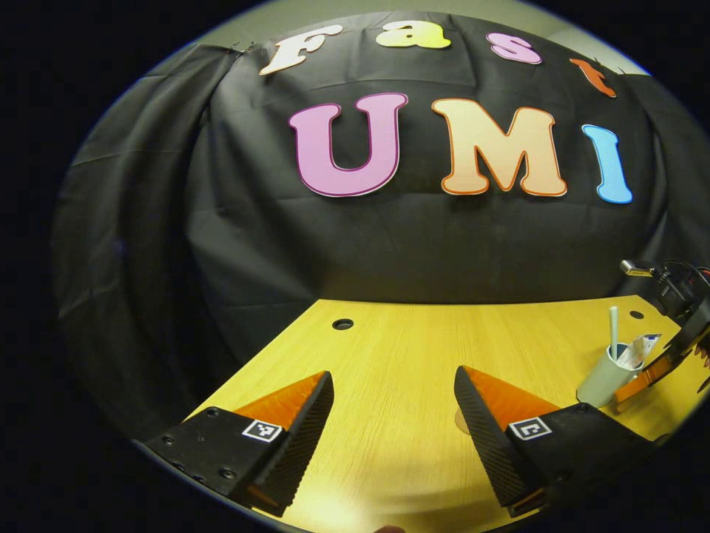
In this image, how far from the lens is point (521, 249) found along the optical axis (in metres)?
0.498

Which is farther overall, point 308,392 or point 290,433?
point 308,392

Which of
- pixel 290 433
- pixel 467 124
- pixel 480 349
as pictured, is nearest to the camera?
pixel 290 433

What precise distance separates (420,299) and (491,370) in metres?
0.325

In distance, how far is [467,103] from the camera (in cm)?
41.2

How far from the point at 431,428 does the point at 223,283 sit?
711mm

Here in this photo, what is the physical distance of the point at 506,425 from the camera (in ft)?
0.207

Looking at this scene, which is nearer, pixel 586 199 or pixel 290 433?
pixel 290 433

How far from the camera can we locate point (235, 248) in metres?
0.650

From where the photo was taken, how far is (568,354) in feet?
0.911

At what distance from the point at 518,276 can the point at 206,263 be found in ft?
3.077

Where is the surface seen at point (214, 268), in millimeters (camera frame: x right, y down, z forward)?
(-456, 4, 669)

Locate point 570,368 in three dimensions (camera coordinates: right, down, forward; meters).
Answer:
(0.361, 0.204, 0.241)

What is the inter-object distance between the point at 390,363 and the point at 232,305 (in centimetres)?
57.2

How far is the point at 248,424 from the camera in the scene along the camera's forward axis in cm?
7.0

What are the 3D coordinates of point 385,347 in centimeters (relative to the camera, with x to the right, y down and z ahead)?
(5.7, 18.3, 44.2)

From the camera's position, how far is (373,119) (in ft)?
1.565

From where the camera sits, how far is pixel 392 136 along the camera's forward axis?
1.591 ft

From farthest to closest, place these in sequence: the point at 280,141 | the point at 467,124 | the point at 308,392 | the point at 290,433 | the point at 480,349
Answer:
the point at 280,141, the point at 467,124, the point at 480,349, the point at 308,392, the point at 290,433

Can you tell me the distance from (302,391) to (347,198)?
0.527 metres

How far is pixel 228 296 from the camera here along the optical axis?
696mm

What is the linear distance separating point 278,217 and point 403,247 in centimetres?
35.3

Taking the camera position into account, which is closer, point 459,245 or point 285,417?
point 285,417
